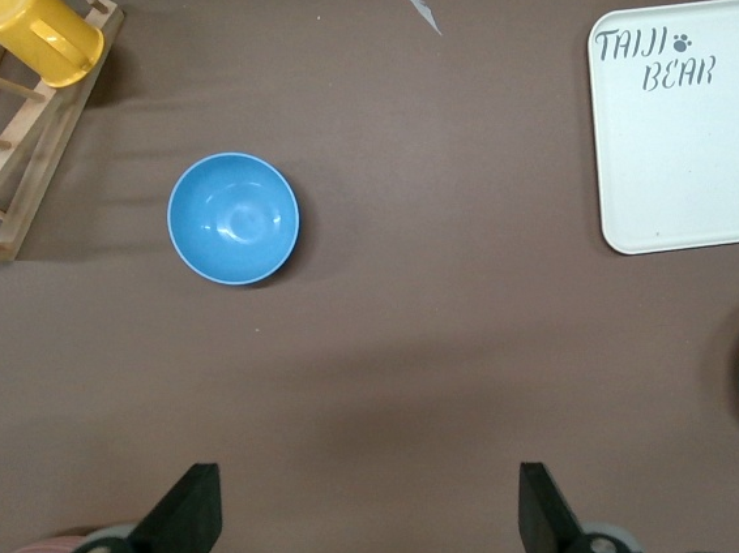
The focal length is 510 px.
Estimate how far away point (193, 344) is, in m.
0.58
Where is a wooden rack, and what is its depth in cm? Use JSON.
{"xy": [28, 159], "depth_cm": 55.4}
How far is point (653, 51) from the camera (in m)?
0.55
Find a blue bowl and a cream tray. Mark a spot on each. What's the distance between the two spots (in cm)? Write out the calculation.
Blue bowl: at (233, 218), depth ≈ 55.6 cm
Cream tray: at (713, 120), depth ≈ 56.1 cm
Gap across the image ≈ 54.6 cm
Depth gap = 56.1 − 55.6 = 0.5 cm
Straight-line distance = √(gap across the image² + depth gap²) = √(54.6² + 0.5²) = 54.6 cm
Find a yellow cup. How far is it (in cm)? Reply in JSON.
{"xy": [37, 26], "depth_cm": 44.4}
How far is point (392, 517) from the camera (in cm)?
60.1
